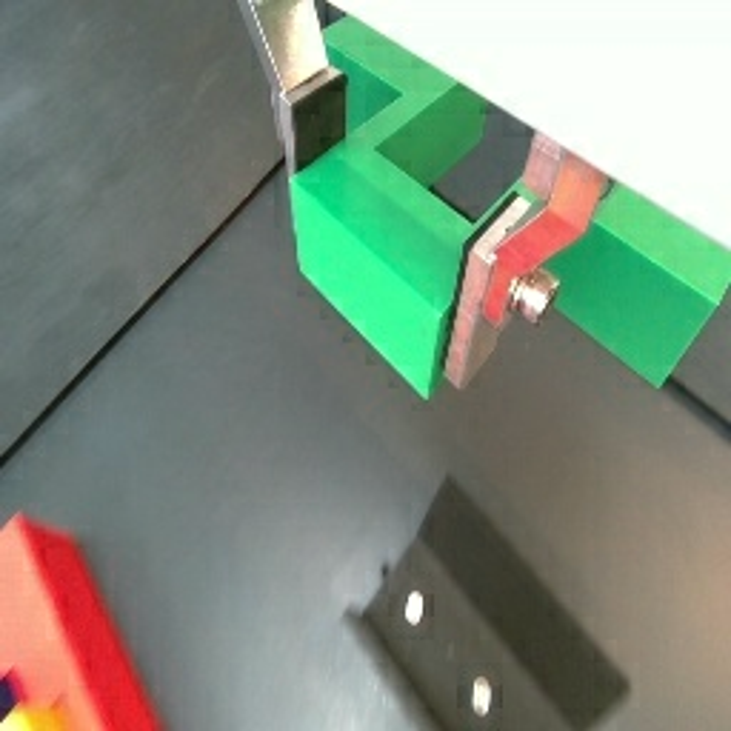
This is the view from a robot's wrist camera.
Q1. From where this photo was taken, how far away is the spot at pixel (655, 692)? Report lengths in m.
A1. Close to 0.248 metres.

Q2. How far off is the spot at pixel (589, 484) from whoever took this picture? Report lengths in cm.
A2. Maybe 29.2 centimetres.

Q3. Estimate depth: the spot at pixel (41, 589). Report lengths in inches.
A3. 10.5 inches from the camera.

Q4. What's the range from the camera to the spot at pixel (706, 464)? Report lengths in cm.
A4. Looks like 28.5 centimetres.

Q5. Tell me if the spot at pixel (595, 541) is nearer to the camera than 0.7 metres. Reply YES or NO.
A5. YES

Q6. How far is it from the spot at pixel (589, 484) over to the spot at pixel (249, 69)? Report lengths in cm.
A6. That's roughly 38.0 centimetres.

